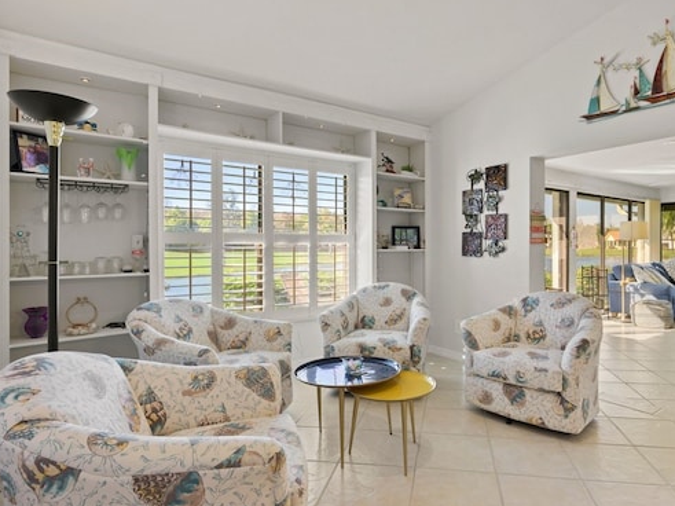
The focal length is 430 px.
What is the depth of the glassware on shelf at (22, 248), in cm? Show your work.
Edge pixels: (24, 226), (24, 277)
Real size ≈ 34.3 cm
Apparent size = 277 − 226 = 51 px
Distance = focal length × real size ÷ apparent size = 430 × 34.3 ÷ 51 = 289.2 cm
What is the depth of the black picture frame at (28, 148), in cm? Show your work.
Edge pixels: (28, 132), (28, 172)
Real size ≈ 26.6 cm
Apparent size = 172 − 132 = 40 px
Distance = focal length × real size ÷ apparent size = 430 × 26.6 ÷ 40 = 285.9 cm
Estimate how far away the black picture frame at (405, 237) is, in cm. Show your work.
Edge pixels: (390, 237), (420, 237)
Real size ≈ 35.3 cm
Apparent size = 420 − 390 = 30 px
Distance = focal length × real size ÷ apparent size = 430 × 35.3 ÷ 30 = 506.0 cm
